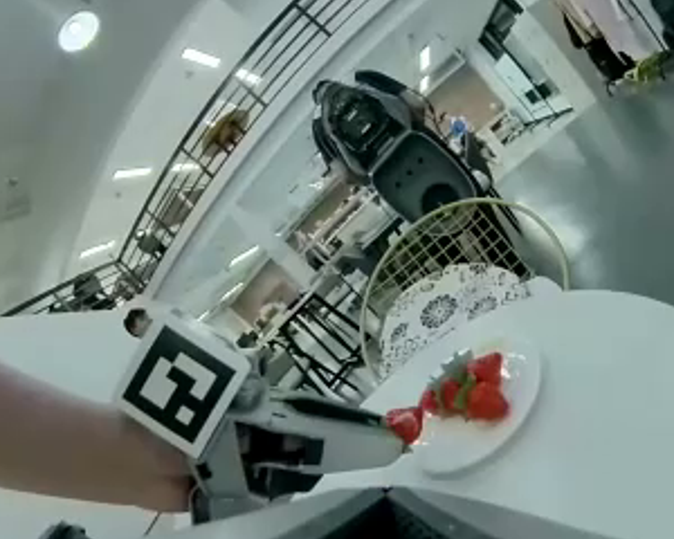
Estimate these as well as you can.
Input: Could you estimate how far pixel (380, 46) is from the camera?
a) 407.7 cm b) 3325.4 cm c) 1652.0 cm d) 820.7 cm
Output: a
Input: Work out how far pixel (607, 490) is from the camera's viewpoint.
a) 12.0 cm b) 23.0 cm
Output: a
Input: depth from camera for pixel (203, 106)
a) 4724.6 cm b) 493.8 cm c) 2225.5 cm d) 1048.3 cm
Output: b
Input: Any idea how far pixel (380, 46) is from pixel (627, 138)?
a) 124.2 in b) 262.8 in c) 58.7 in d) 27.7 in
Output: a
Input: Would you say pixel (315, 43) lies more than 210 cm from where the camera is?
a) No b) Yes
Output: b
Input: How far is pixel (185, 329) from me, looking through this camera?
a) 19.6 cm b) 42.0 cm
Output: a
